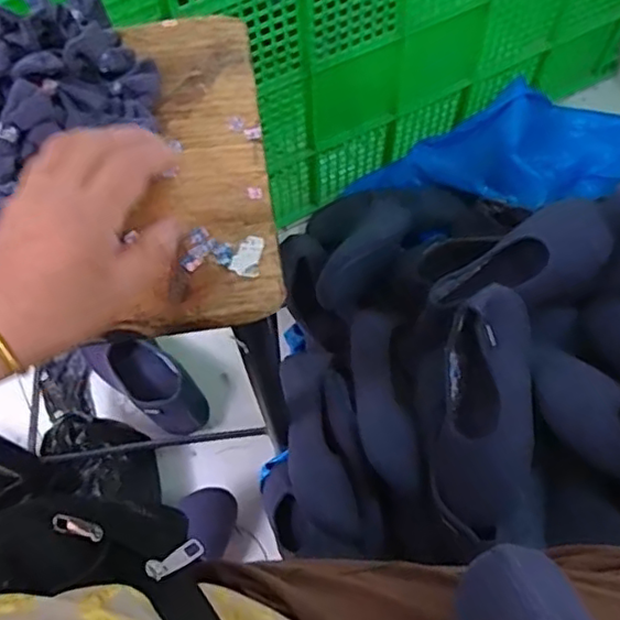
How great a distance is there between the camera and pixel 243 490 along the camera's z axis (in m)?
0.907

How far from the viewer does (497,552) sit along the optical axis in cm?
36.9

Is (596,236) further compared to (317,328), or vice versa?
(317,328)

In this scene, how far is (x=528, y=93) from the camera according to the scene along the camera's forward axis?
1069 millimetres

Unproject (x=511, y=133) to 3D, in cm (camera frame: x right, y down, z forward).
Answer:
(33.5, -29.1, 107.2)

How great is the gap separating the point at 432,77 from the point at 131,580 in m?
0.832

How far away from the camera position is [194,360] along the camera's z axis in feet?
3.182

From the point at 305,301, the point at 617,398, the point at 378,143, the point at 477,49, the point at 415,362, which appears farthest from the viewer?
the point at 378,143

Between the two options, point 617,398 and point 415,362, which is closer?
point 617,398

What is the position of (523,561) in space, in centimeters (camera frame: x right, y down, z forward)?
(12.3, 14.4, 36.2)

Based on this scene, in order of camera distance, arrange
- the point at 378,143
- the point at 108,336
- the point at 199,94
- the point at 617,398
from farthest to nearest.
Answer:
the point at 378,143, the point at 617,398, the point at 199,94, the point at 108,336

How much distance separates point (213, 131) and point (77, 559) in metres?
0.333

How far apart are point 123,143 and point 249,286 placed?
0.137 metres

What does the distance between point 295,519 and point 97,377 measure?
39.1 centimetres

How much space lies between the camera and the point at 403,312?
2.717 feet

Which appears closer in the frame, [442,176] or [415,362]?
[415,362]

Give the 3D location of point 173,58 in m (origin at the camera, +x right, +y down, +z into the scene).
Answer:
(-0.116, -0.214, 0.564)

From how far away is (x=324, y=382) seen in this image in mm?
811

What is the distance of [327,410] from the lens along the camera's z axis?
30.68 inches

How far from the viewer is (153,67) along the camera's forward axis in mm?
546

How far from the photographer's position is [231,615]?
0.383 metres

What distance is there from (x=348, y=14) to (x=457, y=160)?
351 mm

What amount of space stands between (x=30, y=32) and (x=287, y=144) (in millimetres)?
488
